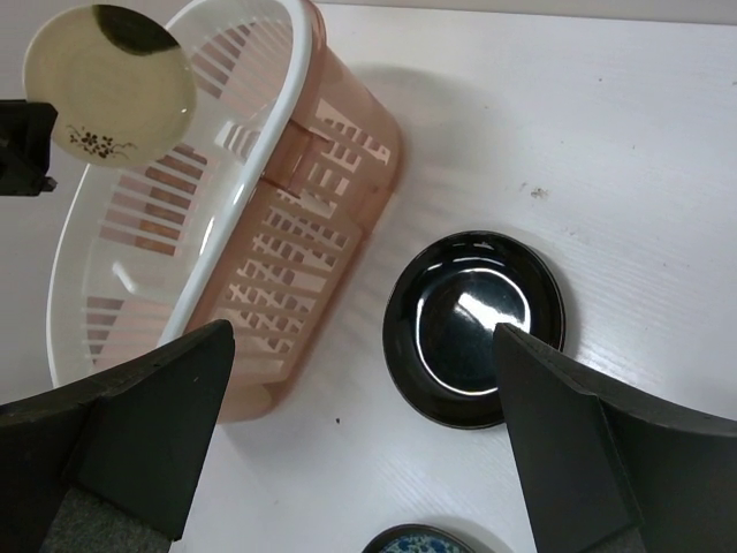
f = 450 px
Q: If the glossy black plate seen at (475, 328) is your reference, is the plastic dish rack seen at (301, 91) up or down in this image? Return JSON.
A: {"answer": "up"}
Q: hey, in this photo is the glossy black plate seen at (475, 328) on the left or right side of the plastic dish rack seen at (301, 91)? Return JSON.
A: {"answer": "right"}
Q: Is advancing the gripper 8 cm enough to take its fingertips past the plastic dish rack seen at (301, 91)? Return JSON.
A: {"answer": false}
